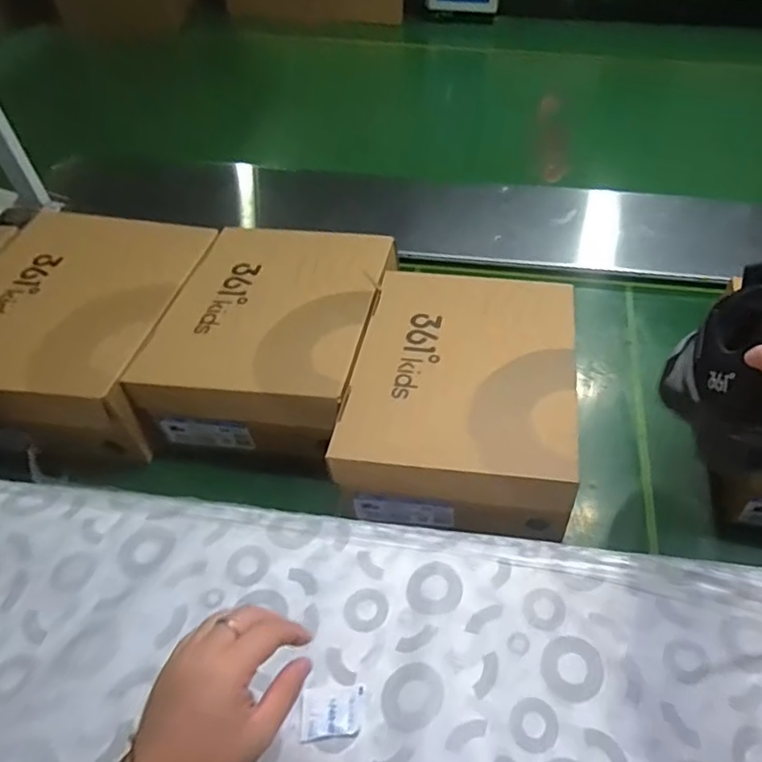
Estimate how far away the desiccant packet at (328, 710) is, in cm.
42.4
